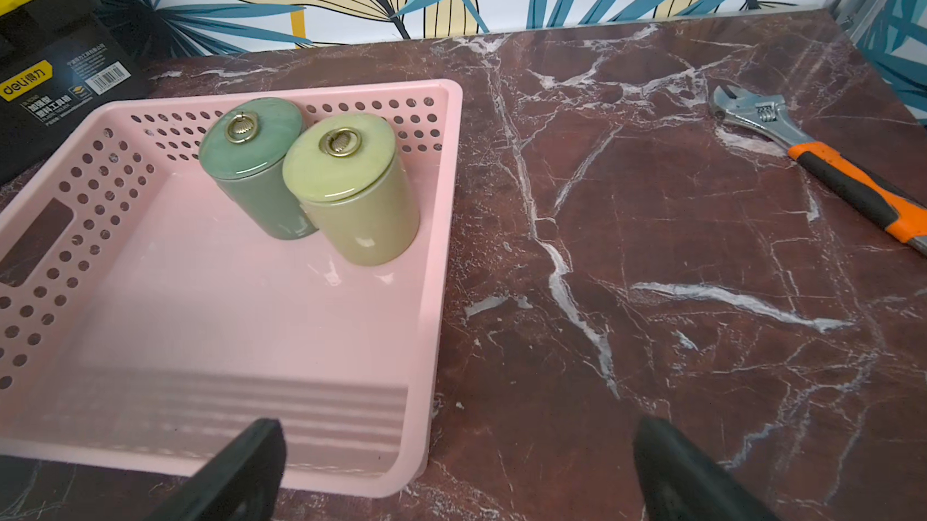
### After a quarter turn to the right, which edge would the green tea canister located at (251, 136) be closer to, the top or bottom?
top

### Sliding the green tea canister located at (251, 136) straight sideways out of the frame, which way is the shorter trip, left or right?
left

